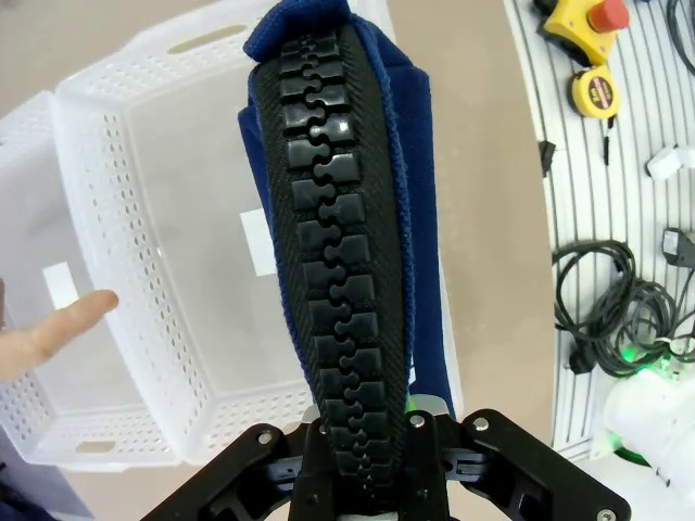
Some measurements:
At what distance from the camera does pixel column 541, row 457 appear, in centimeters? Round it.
Approx. 9 cm.

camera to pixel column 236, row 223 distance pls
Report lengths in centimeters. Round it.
Approx. 29 cm.

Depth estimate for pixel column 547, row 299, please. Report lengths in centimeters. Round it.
Approx. 32 cm.

